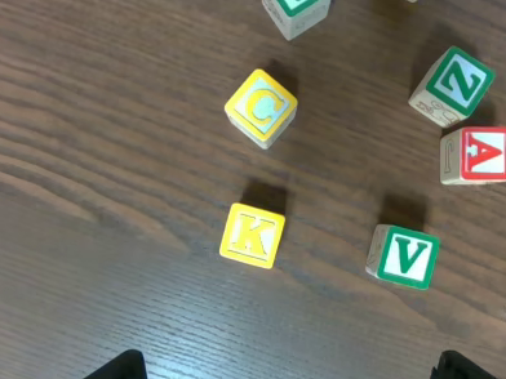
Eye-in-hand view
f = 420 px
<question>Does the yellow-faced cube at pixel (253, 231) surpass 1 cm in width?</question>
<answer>Yes.</answer>
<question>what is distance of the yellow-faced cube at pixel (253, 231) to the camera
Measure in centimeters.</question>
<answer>22.8</answer>
